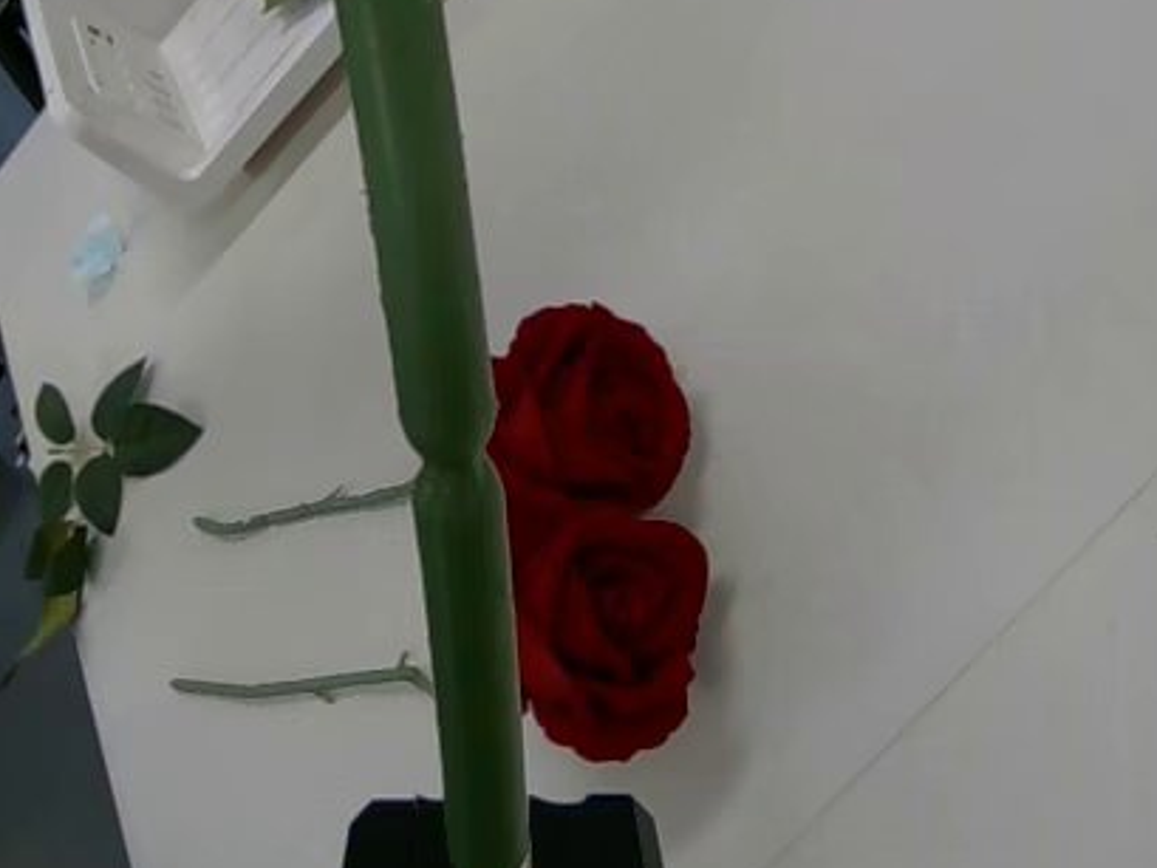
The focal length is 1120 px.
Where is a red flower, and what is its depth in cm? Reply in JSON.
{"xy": [606, 629], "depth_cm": 36.5}
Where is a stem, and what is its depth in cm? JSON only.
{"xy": [332, 504], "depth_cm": 54.7}
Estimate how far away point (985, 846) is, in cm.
31.4
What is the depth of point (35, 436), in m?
0.753
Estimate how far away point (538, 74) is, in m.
0.587
